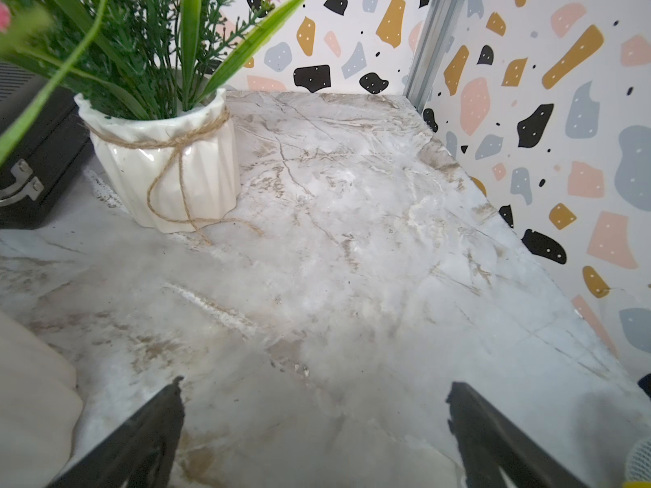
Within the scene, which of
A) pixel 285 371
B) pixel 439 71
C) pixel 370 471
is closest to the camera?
pixel 370 471

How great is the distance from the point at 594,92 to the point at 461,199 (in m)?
0.138

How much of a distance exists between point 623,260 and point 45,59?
0.392 metres

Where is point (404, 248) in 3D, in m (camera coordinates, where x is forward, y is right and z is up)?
(0.229, 0.065, -0.003)

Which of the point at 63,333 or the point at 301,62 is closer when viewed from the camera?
the point at 63,333

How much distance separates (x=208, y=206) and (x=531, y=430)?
9.46 inches

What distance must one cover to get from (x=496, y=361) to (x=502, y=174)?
0.796 ft

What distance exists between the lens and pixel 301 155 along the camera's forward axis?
0.947ft

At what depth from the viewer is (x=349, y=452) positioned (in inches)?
5.46

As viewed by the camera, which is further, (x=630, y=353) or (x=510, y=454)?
(x=630, y=353)

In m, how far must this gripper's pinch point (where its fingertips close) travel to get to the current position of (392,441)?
0.077

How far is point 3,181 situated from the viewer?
161 millimetres

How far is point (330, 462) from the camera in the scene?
0.135 metres

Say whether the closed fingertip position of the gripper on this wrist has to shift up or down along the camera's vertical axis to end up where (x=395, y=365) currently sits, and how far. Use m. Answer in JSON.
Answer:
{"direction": "down", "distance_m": 0.019}

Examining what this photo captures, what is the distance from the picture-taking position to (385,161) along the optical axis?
0.998ft

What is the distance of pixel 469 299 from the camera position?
20.7cm

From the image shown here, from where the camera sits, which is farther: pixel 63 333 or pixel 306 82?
pixel 306 82

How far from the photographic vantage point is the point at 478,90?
36.5cm

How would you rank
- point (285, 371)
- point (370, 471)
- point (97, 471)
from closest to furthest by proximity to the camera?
point (97, 471) → point (370, 471) → point (285, 371)

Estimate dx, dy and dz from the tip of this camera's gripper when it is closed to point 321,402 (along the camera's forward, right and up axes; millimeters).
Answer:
(55, 0, -31)

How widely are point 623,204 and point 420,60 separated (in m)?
0.308

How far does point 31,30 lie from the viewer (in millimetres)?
93

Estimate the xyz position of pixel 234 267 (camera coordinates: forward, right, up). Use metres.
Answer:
(0.194, -0.065, -0.016)

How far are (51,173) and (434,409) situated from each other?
0.981 ft

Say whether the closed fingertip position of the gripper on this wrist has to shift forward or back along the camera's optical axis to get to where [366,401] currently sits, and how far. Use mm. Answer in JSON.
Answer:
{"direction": "forward", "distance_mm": 59}

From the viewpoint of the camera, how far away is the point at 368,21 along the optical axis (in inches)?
14.65

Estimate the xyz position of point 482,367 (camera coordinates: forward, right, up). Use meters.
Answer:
(0.176, 0.099, -0.073)
